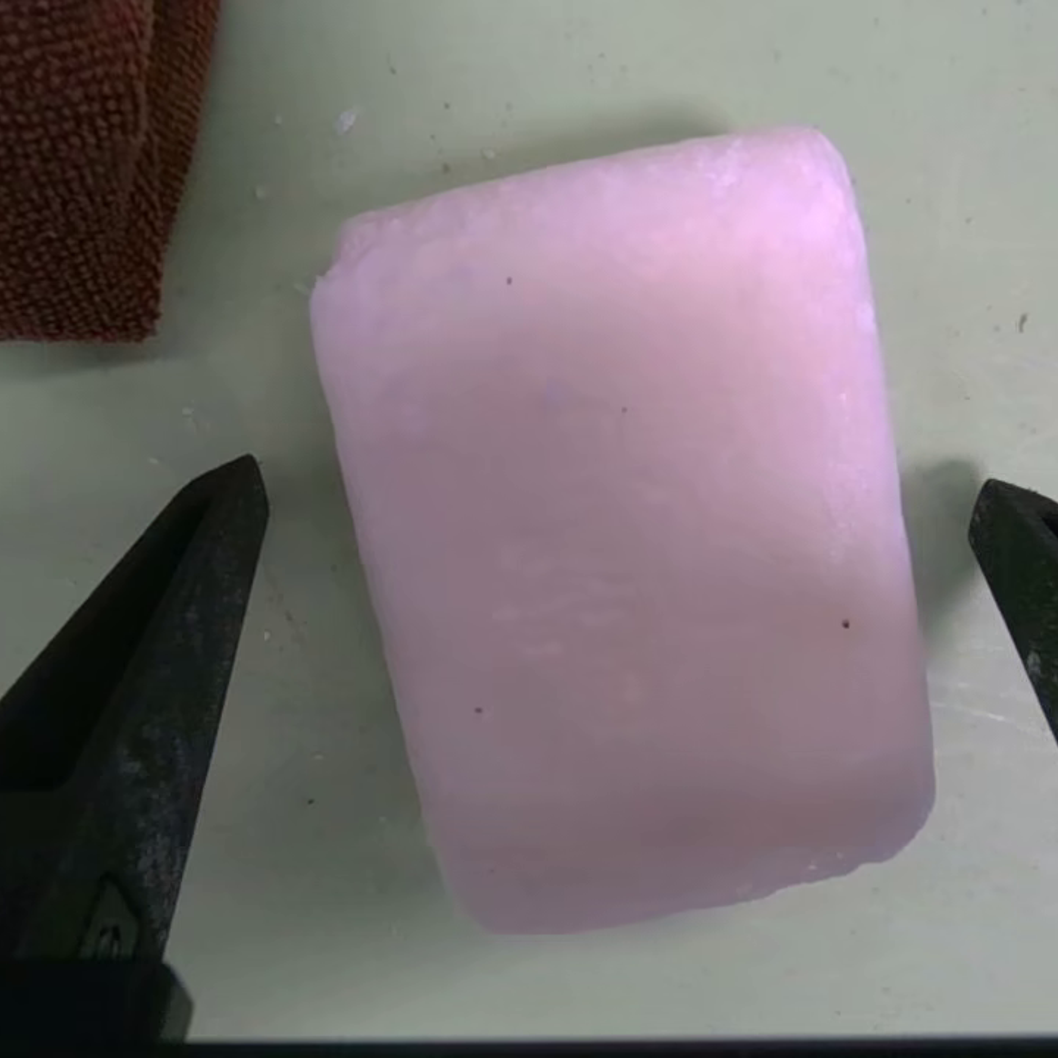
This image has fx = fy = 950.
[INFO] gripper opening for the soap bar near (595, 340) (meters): 0.058
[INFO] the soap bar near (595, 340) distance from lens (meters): 0.097
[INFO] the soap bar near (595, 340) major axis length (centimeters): 8.4
